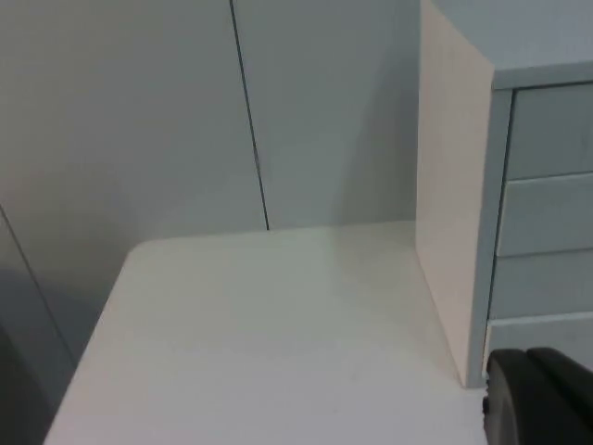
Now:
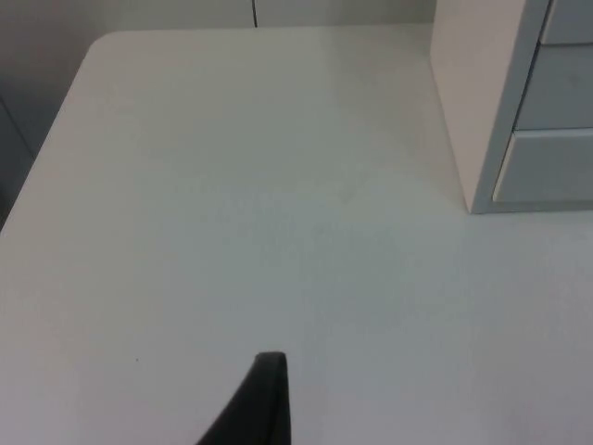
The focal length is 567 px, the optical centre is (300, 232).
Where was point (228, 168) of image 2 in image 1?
[250, 356]
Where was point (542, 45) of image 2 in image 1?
[498, 257]
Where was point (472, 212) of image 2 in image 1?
[466, 386]
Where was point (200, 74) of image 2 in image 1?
[222, 273]
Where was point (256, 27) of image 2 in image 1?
[268, 229]
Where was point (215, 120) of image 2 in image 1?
[237, 313]
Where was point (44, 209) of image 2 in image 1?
[90, 405]
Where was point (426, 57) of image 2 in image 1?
[413, 249]
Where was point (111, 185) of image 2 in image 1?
[149, 379]
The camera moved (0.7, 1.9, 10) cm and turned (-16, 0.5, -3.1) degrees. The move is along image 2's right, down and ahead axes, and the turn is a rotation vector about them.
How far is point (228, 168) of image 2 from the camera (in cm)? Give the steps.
Match in image 1: (250, 356)
Lens distortion: small
Corrected for the turn = (250, 356) rotated by (16, -0.5, 3.1) degrees = (244, 193)
Shift in y = 193 - 168 = 25 px
Pixels from centre = 193 - 232 = -39 px
Depth = (focal length * move down - pixels from centre * move ahead) / shift = (567 * 1.9 - (-39) * 10) / 25 = (1077.3 - (-390)) / 25 = 1467.3 / 25 = 58.7 cm
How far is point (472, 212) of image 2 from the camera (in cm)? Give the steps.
Match in image 1: (466, 386)
Lens distortion: small
Corrected for the turn = (466, 386) rotated by (16, -0.5, 3.1) degrees = (451, 232)
Shift in x = 451 - 472 = -21 px
Pixels from centre = 451 - 300 = 151 px
Depth = (focal length * move right - pixels from centre * move ahead) / shift = (567 * 0.7 - 151 * 10) / (-21) = (396.9 - 1510) / (-21) = -1113.1 / (-21) = 53.0 cm
